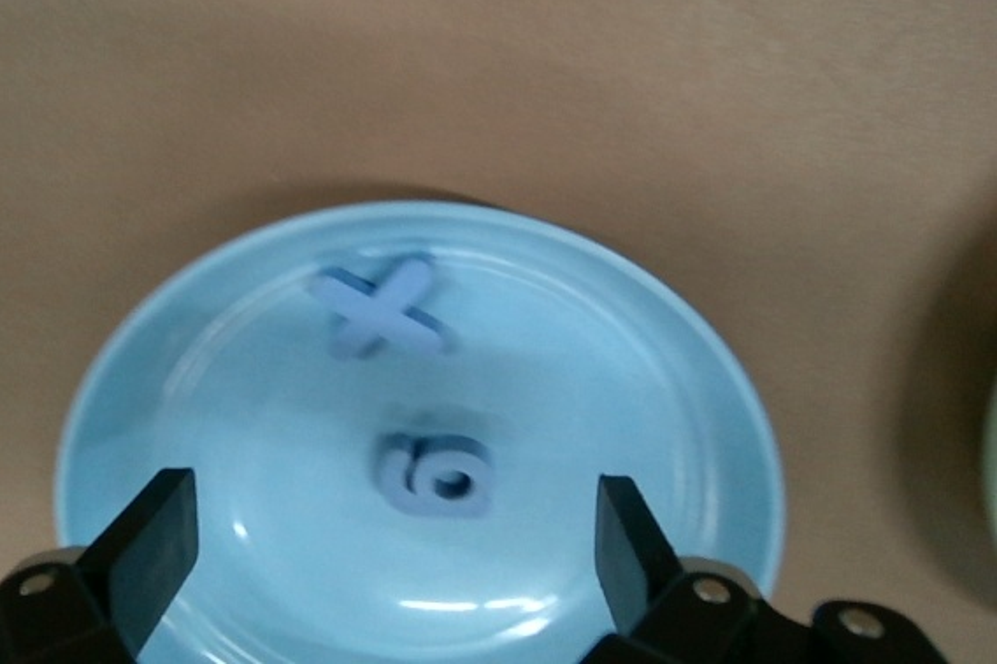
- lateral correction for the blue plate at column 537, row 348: Right
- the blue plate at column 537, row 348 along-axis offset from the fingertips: 2.9 cm
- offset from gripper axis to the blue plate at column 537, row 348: 3.7 cm right / 3.2 cm up
